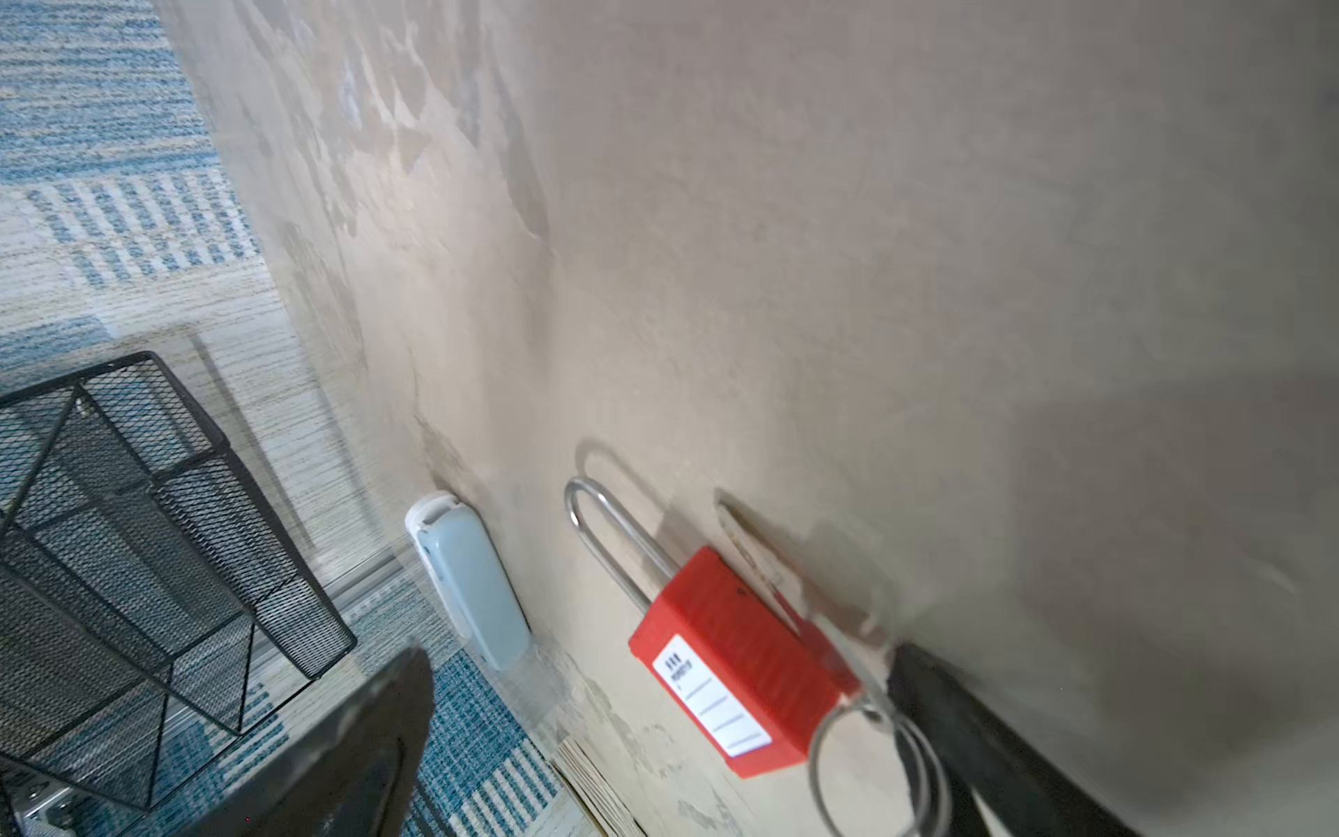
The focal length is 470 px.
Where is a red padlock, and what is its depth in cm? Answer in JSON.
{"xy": [732, 664], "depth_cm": 10.7}
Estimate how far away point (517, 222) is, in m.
0.120
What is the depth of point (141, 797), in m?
0.419
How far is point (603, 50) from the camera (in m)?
0.082
